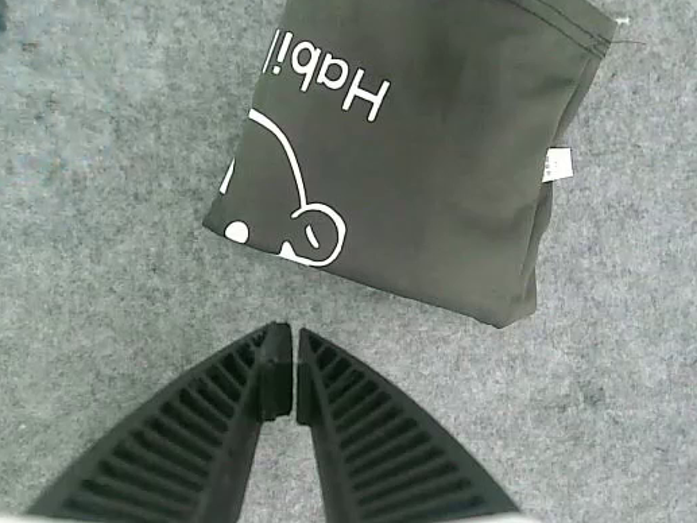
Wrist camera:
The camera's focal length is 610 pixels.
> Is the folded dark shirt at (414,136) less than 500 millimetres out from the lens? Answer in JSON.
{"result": true}
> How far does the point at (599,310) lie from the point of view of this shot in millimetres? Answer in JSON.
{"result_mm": 329}
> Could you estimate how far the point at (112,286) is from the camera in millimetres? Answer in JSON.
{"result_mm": 267}
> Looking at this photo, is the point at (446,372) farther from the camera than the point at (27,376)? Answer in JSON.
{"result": true}
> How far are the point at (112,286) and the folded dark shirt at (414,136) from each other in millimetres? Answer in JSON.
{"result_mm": 151}
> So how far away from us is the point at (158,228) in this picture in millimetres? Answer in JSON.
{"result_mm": 269}
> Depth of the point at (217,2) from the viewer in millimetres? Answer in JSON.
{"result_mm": 265}
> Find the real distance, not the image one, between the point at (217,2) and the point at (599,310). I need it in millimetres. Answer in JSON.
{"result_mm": 246}
